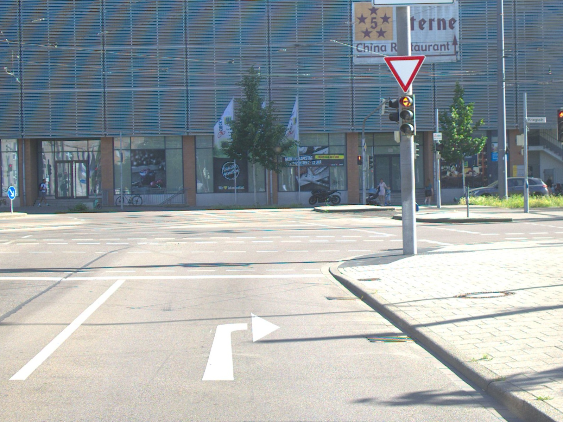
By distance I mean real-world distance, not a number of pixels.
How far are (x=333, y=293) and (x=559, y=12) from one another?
216 feet

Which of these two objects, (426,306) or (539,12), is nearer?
(426,306)

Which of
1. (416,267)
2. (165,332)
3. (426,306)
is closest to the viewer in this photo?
(165,332)

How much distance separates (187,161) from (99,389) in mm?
70195

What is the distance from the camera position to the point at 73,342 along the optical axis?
12009 mm

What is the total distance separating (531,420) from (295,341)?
4.38 meters

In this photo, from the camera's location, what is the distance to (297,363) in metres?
10.7

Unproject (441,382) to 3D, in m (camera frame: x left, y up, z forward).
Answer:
(-1.30, -1.38, 9.76)

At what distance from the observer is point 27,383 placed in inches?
378

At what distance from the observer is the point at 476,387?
9572 millimetres

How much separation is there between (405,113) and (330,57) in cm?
609

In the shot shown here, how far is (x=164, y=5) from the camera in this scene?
7829cm

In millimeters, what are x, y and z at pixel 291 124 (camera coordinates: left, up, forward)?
(-663, 5586, 78302)

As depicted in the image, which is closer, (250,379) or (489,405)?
(489,405)

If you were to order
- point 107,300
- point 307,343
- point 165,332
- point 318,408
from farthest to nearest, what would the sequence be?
point 107,300 > point 165,332 > point 307,343 > point 318,408

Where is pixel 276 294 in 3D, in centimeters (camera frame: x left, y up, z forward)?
(7, -118, 1715)

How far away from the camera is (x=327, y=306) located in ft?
50.7

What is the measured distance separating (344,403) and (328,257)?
16106 mm

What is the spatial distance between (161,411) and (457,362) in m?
3.08

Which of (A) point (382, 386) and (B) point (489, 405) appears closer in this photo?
(B) point (489, 405)

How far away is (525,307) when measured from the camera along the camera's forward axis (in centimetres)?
1382

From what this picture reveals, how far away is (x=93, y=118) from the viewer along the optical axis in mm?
78431

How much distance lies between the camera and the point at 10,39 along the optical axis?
78371 mm
